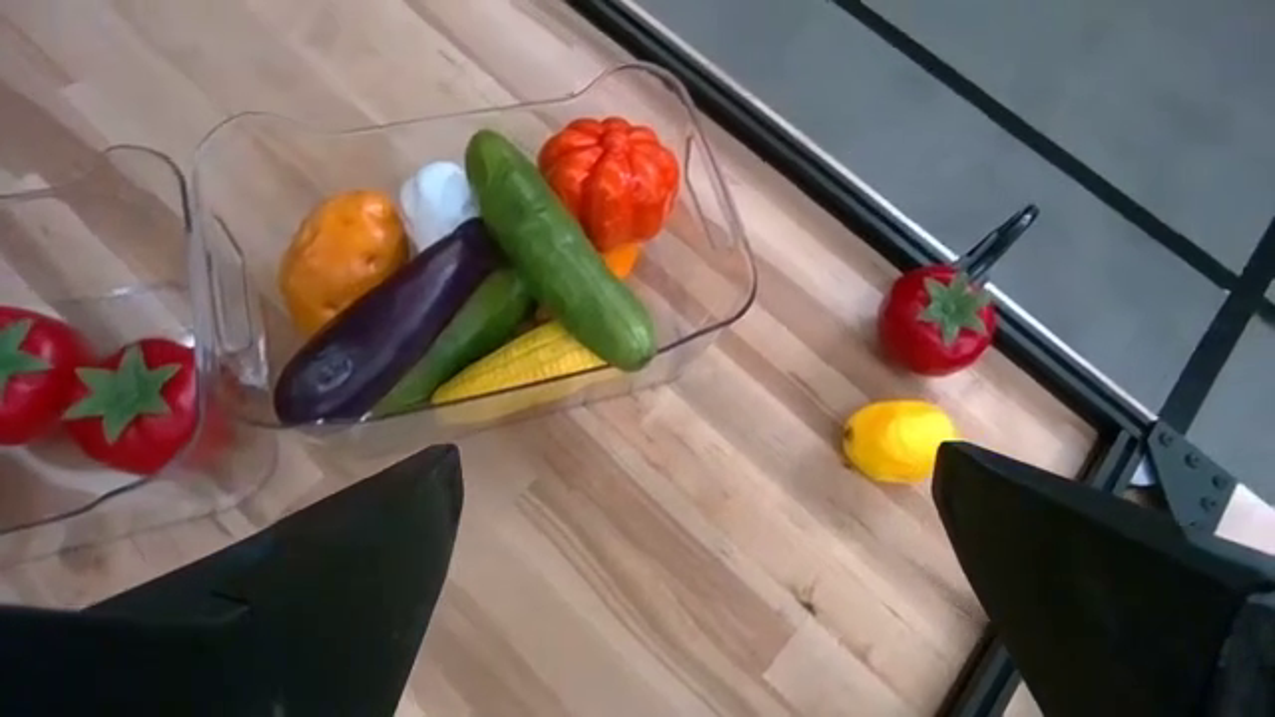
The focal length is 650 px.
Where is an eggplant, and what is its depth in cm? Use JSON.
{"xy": [389, 317], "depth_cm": 32.1}
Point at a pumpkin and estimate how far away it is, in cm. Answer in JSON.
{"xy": [606, 178], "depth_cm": 35.5}
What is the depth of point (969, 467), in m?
0.098
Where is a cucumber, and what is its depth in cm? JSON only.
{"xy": [558, 251], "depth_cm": 31.8}
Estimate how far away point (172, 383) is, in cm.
31.7
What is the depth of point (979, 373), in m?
0.445
